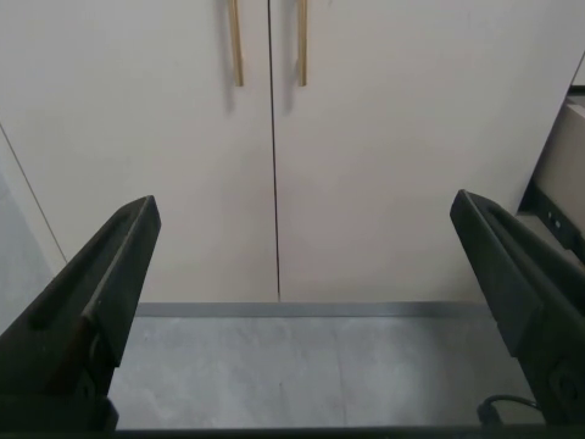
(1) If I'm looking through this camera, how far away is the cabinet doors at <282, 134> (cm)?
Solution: Roughly 58.2 cm.
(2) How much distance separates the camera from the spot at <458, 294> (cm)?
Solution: It's 80.7 cm away.
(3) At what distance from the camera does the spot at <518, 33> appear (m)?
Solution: 0.499 m from the camera.
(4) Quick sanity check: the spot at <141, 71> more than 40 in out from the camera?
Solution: no
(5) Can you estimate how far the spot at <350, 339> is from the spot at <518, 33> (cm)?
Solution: approx 65.1 cm
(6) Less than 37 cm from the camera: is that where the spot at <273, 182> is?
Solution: no
